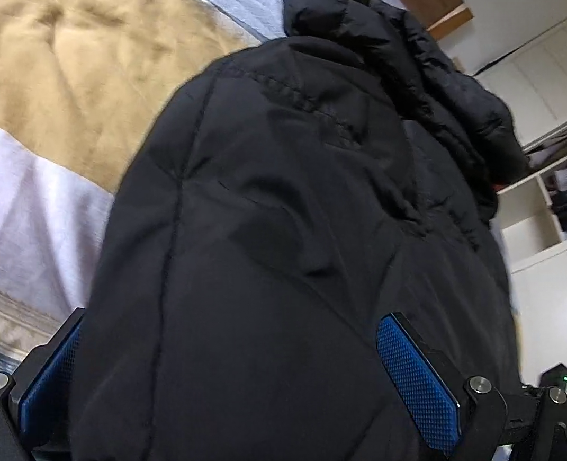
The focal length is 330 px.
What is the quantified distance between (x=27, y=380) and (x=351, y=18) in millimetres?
324

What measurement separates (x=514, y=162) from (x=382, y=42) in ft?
0.75

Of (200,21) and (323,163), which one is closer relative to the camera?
(323,163)

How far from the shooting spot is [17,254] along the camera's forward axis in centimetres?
7.8

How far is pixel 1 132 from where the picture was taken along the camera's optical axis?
8.3 centimetres

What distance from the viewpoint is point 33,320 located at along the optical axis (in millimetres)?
75

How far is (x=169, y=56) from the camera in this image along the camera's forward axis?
0.16 metres

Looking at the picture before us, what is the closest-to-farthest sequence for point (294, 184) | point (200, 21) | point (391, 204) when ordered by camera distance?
point (294, 184) → point (391, 204) → point (200, 21)

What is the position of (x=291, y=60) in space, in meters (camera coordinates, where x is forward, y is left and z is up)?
(0.149, -0.006, 0.085)

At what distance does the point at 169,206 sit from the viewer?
96 mm

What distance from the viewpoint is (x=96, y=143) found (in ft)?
0.37

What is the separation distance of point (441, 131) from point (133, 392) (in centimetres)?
33.3

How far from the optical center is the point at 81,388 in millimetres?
65

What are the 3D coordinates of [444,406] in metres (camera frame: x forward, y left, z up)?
(0.064, -0.040, -0.042)

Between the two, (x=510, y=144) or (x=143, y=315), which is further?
(x=510, y=144)

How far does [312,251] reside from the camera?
0.11 m

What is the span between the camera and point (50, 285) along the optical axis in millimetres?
84

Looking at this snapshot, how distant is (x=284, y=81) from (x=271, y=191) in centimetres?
6.3

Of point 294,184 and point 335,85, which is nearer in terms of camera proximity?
point 294,184

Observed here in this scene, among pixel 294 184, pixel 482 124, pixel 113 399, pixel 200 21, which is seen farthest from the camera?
pixel 482 124

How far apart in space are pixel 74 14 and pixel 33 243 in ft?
0.43

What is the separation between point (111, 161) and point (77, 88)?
0.136 feet

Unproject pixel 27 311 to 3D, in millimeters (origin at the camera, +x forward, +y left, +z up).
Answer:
(75, 77, -26)
